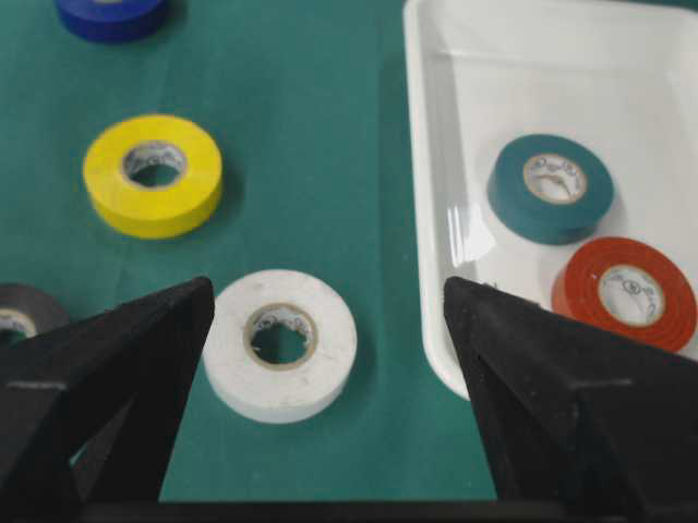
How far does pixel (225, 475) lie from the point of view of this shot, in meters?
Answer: 0.324 meters or so.
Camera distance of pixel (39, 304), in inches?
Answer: Looks like 13.4 inches.
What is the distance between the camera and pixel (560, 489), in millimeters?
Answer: About 112 millimeters from the camera.
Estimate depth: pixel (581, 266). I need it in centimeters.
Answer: Somewhere near 38.2 centimeters.
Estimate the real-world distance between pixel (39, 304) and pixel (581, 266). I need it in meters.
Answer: Roughly 0.278 meters in a straight line.
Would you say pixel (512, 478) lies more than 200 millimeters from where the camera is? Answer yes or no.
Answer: No.
